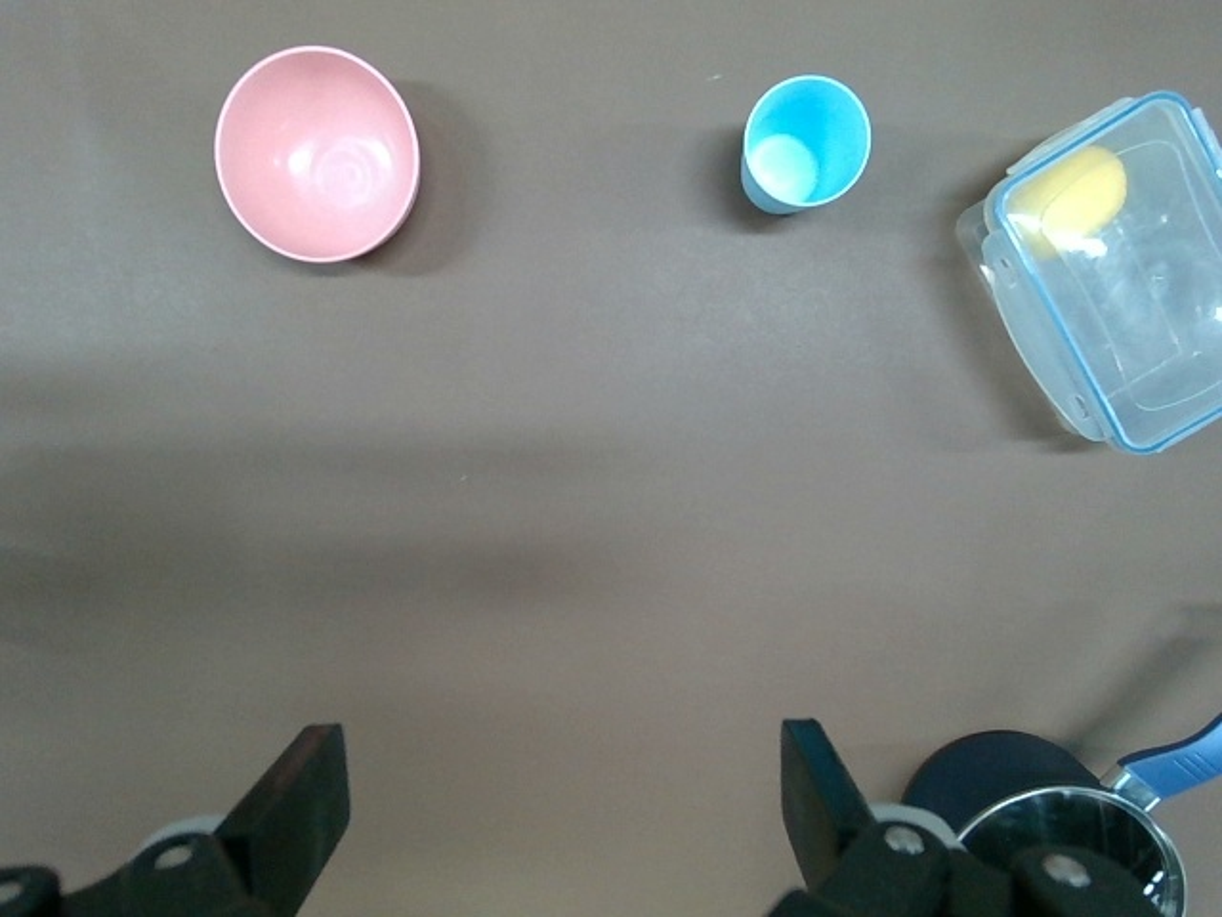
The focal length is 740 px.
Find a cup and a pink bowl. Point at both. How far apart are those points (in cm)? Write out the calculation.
Cup: at (808, 125), depth ≈ 49.2 cm
Pink bowl: at (316, 132), depth ≈ 50.9 cm
Offset in the image plane ≈ 33.7 cm
Depth offset = 50.9 - 49.2 = 1.7 cm
Distance = sqrt(offset in the image plane^2 + depth offset^2) = sqrt(33.7^2 + 1.7^2) = 33.7 cm
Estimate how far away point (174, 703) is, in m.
0.59
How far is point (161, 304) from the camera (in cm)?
54.1
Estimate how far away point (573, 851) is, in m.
0.60
